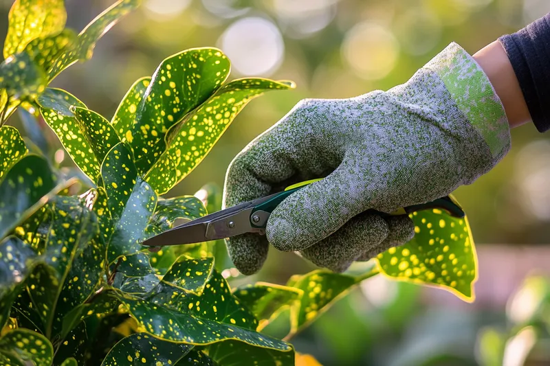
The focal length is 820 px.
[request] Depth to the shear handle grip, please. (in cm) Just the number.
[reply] 53.2
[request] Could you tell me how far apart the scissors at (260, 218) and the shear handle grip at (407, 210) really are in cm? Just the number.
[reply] 10.0
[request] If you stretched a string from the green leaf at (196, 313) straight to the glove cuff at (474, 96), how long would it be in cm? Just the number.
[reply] 21.7
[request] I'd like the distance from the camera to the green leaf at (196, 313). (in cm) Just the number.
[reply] 43.9
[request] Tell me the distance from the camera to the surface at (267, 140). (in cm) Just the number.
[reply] 51.7
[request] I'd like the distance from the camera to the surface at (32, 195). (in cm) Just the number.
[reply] 35.1
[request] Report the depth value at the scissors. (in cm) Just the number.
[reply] 50.1
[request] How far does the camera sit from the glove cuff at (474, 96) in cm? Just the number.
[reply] 50.5
